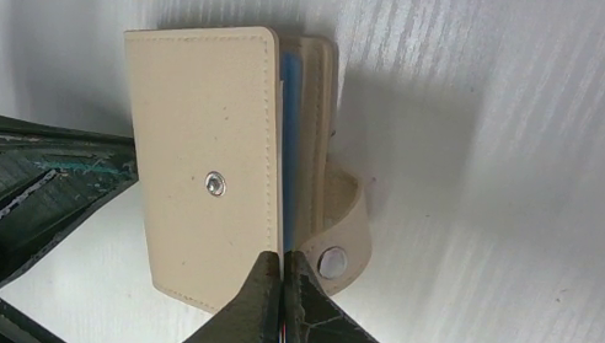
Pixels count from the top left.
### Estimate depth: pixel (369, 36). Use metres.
Around 0.166 m

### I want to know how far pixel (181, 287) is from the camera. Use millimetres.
Around 198 mm

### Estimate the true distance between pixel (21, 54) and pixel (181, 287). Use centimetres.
Around 14.2 cm

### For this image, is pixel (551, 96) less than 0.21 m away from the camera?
Yes

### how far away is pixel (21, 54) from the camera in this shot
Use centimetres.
Around 25.1 cm

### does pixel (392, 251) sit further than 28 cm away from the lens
No

